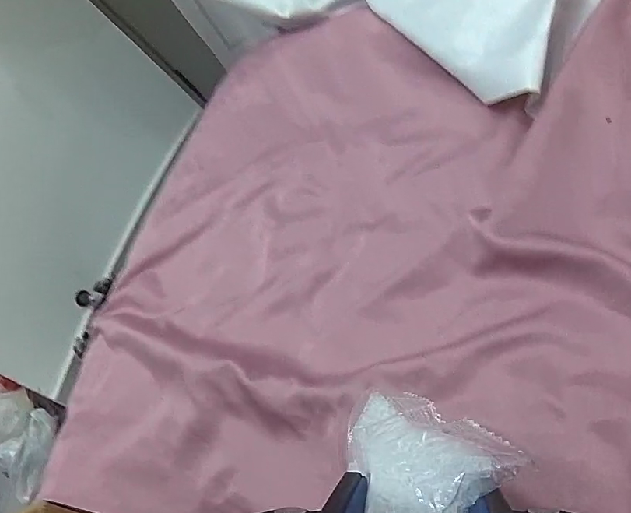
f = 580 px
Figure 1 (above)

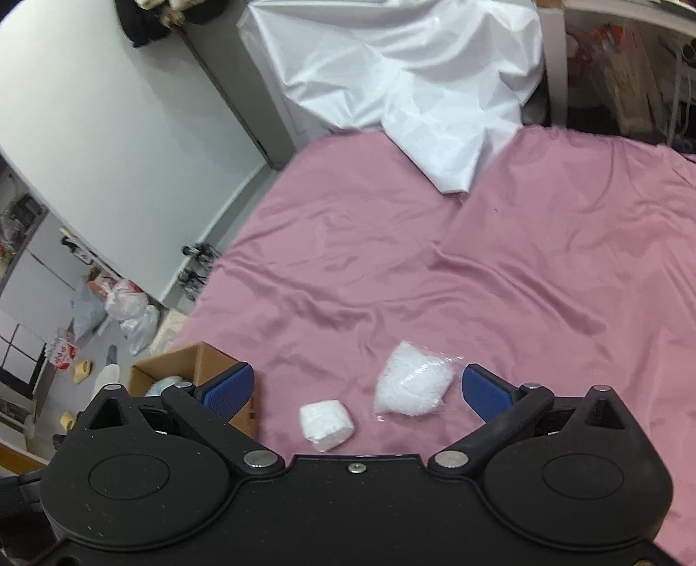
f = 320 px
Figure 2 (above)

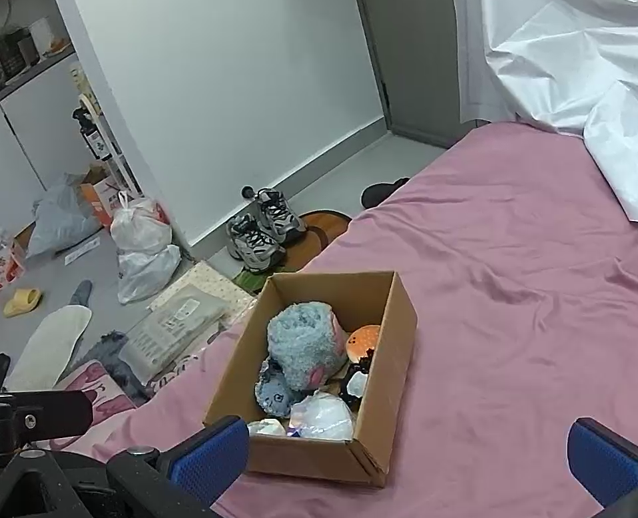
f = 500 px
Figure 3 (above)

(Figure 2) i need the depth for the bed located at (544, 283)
26.5 cm
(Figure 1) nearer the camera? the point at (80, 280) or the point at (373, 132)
the point at (373, 132)
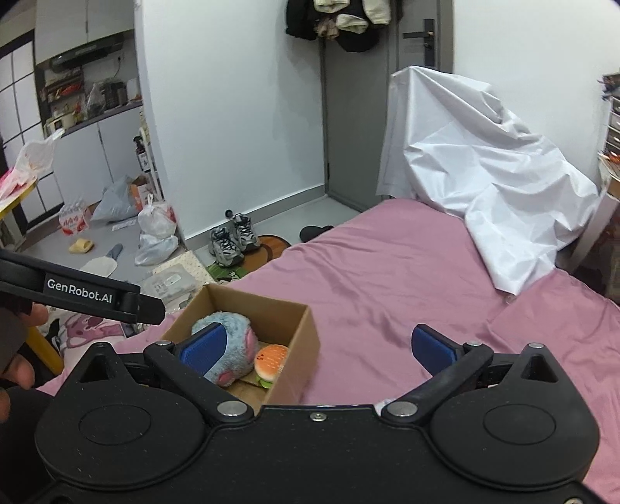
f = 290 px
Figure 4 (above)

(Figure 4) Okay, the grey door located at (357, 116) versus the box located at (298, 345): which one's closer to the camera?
the box
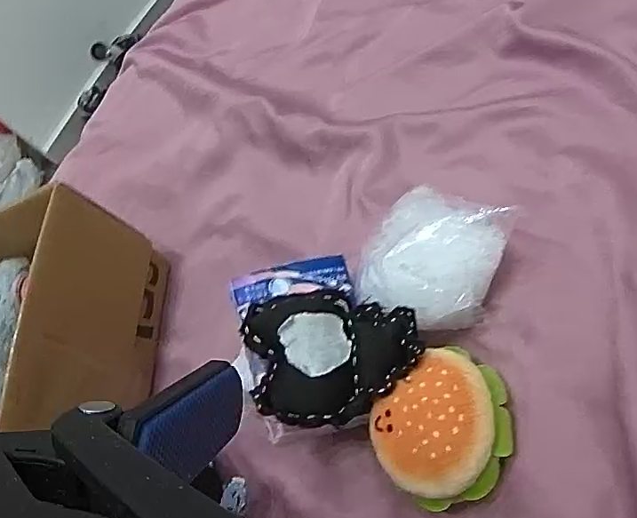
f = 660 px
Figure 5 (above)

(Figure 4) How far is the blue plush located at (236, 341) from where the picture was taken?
31.1 cm
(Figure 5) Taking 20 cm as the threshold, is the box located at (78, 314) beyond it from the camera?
yes
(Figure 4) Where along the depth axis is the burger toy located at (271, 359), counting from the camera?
32.2 cm
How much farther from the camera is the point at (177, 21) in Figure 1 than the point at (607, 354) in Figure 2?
117.1 cm
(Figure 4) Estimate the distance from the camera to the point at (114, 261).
129.5 cm
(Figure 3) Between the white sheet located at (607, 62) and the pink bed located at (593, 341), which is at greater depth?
the white sheet
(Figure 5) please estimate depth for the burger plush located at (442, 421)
23.1 cm
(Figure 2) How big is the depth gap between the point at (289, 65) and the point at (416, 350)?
27.5 cm
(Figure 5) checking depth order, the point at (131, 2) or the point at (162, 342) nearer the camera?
the point at (162, 342)
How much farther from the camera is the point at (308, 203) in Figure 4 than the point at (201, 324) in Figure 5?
135.1 cm
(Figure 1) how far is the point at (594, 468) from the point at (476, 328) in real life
8.7 cm
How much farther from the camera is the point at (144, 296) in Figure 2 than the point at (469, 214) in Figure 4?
64.5 cm
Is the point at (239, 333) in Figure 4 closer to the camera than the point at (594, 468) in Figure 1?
no
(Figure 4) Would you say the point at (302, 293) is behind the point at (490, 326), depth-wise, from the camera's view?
yes
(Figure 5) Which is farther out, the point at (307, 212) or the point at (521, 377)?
the point at (307, 212)
